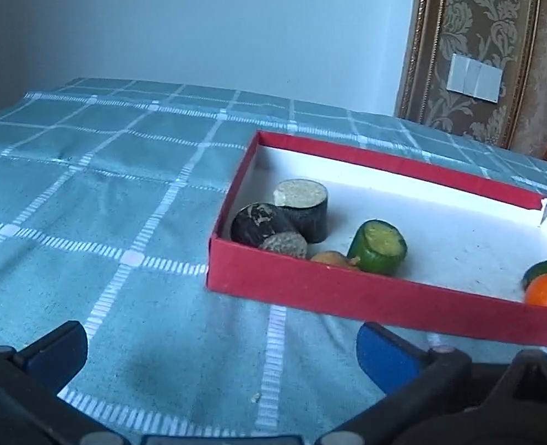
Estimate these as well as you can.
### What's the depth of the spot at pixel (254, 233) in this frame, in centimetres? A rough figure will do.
The camera is 21 centimetres from the spot at pixel (254, 233).

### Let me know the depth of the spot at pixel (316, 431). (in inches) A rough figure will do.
6 inches from the camera.

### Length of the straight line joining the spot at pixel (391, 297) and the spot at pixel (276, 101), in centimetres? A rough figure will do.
Around 48 centimetres.

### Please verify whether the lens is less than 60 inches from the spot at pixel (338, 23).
yes

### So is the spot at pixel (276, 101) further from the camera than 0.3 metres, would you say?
yes

